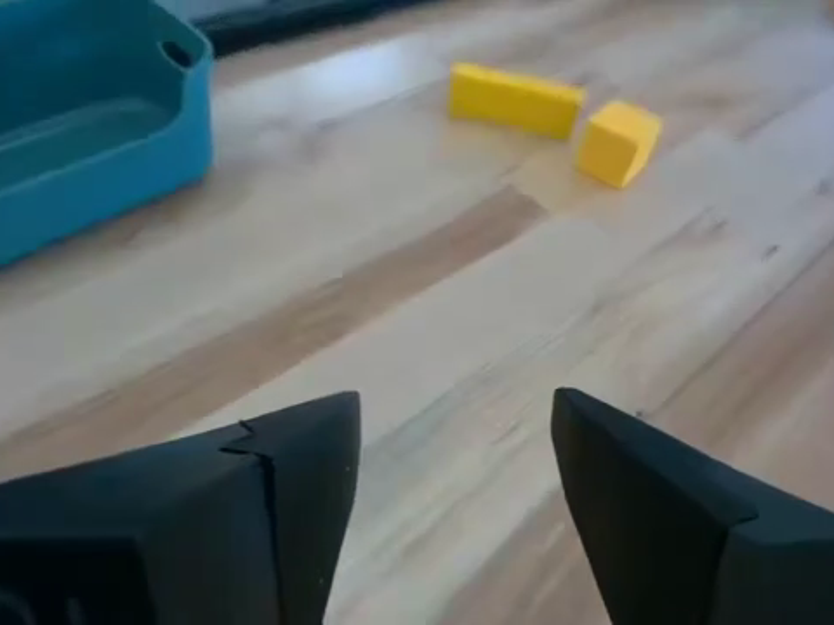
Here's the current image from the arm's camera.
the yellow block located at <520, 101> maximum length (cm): 7.3
